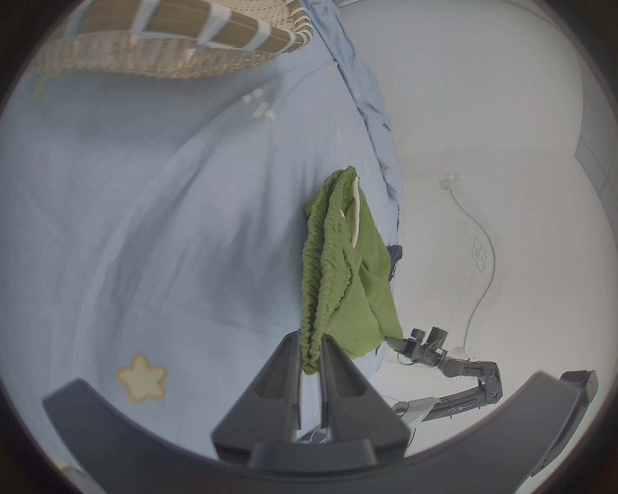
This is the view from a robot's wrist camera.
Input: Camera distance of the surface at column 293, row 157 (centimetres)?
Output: Roughly 18.6 centimetres
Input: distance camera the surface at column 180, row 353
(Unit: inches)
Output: Roughly 3.3 inches
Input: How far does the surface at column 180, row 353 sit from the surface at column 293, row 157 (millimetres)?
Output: Roughly 219 millimetres
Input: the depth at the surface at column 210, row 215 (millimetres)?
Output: Roughly 109 millimetres
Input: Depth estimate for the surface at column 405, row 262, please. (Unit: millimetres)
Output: Roughly 994 millimetres
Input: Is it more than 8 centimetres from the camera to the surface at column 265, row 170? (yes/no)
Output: Yes
